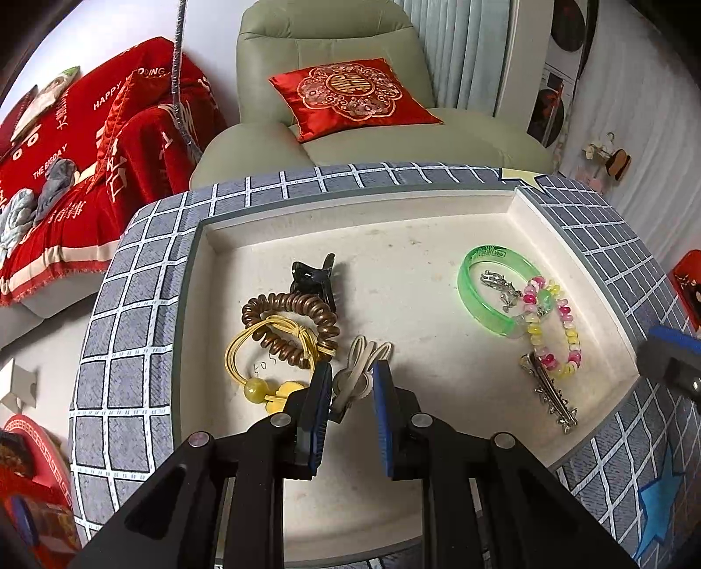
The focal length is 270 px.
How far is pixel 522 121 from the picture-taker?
85.5 centimetres

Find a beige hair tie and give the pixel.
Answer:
(364,359)

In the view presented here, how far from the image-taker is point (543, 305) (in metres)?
0.148

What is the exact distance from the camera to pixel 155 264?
0.616 ft

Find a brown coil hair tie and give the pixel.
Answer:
[323,315]

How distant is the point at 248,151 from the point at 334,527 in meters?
0.580

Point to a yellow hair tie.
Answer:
[263,359]

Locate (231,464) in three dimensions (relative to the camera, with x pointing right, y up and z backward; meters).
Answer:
(-0.036, -0.049, -0.064)

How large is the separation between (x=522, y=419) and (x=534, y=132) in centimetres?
170.8

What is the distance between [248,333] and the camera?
0.137 metres

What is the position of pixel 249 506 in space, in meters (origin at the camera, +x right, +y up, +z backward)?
(-0.024, -0.047, -0.045)

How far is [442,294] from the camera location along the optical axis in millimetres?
172

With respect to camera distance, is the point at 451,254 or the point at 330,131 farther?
the point at 330,131

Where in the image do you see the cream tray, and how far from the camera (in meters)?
(394, 210), 0.208 meters

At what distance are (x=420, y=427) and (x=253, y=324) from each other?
0.333ft

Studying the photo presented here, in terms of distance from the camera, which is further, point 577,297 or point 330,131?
point 330,131

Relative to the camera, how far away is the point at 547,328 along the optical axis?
0.518 ft

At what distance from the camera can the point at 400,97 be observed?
626 mm

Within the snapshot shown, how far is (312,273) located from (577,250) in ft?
0.704

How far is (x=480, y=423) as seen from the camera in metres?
0.123

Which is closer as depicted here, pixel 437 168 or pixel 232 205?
pixel 232 205
